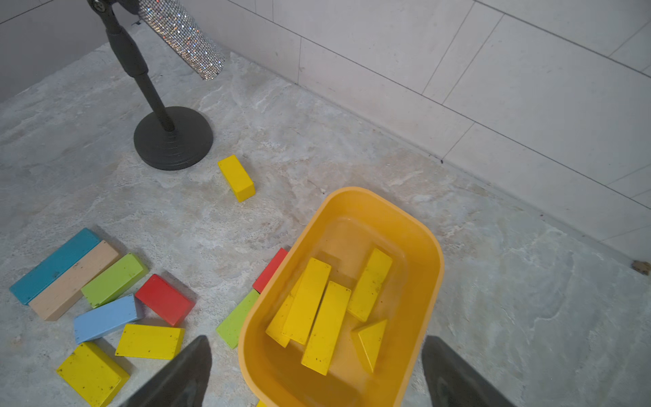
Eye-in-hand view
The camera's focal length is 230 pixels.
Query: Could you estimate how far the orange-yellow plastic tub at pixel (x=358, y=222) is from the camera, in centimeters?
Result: 35.1 centimeters
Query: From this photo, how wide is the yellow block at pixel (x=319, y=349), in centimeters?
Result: 3.0 centimeters
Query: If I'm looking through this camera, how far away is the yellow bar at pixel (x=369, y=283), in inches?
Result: 12.0 inches
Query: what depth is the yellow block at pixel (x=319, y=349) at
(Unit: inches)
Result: 10.0 inches
